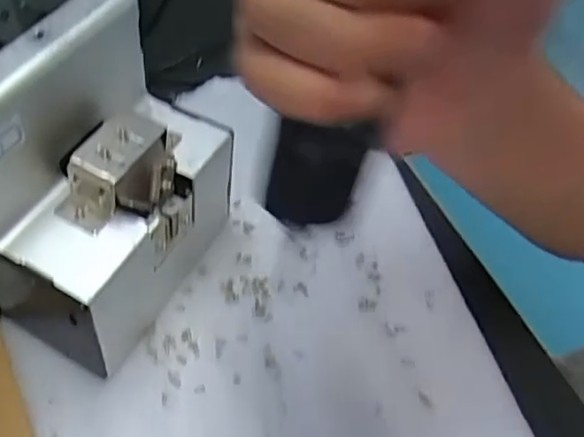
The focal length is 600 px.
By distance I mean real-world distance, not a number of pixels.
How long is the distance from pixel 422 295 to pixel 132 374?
0.539 ft

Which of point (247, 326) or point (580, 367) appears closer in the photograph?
point (247, 326)

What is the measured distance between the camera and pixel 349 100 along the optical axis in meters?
0.163

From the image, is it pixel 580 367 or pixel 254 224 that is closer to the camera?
pixel 254 224

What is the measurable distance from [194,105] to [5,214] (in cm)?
19.7

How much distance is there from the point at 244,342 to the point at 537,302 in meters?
0.314

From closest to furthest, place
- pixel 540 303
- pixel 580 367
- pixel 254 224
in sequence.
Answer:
pixel 254 224 < pixel 580 367 < pixel 540 303

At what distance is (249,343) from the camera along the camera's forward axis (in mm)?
322

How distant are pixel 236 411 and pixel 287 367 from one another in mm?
35

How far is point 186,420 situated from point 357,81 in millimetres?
203

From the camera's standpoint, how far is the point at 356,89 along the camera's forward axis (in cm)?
16.1

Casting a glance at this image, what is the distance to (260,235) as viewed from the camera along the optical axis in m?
0.368

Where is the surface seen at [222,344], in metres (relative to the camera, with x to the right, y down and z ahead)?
(-0.038, 0.066, 0.319)

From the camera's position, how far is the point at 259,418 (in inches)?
11.90

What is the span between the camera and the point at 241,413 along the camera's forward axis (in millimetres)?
302

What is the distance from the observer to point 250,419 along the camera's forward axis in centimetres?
30.2

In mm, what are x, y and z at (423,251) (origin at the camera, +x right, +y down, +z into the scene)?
(73, 18, 365)

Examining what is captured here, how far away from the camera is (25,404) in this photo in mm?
285

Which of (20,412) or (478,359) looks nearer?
(20,412)

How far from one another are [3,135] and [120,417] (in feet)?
0.488

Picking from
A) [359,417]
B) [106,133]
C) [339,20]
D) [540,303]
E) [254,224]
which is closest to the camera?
[339,20]

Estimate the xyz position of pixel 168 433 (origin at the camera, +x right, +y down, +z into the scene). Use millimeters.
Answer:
(-61, 104, 290)

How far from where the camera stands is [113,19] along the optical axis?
0.268m
